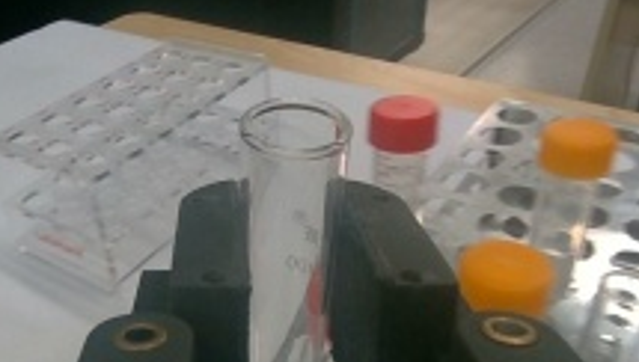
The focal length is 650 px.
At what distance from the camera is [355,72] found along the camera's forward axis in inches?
24.09

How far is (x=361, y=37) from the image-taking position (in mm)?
1850

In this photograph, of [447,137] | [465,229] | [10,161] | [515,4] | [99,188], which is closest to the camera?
[465,229]

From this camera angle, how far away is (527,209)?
26.4 cm

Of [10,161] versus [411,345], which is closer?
[411,345]

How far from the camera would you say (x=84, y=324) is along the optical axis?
0.306 metres

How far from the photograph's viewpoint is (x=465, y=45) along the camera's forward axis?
2403mm

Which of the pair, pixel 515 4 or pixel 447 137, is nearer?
pixel 447 137

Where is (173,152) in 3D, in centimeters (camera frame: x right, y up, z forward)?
(-8.1, 1.6, 35.3)

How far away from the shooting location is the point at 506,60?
2.282 m

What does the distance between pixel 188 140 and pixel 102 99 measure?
0.054m

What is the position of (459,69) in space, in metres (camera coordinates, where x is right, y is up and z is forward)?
(0.447, 0.358, 2.222)

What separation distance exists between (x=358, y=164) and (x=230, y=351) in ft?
1.204

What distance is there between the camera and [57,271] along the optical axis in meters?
0.340

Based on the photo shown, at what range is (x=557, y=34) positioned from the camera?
249.1cm

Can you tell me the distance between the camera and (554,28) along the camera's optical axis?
254.9cm

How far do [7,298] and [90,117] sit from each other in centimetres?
10.7

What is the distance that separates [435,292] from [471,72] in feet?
7.248

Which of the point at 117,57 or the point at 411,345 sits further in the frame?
the point at 117,57

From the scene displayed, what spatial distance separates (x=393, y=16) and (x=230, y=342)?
6.645 ft

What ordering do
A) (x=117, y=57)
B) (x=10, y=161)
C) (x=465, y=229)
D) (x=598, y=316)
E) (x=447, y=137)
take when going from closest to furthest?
(x=598, y=316) → (x=465, y=229) → (x=10, y=161) → (x=447, y=137) → (x=117, y=57)

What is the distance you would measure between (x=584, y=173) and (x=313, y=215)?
0.134 m

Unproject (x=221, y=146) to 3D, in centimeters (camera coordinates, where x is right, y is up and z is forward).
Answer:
(-6.1, 2.1, 40.1)
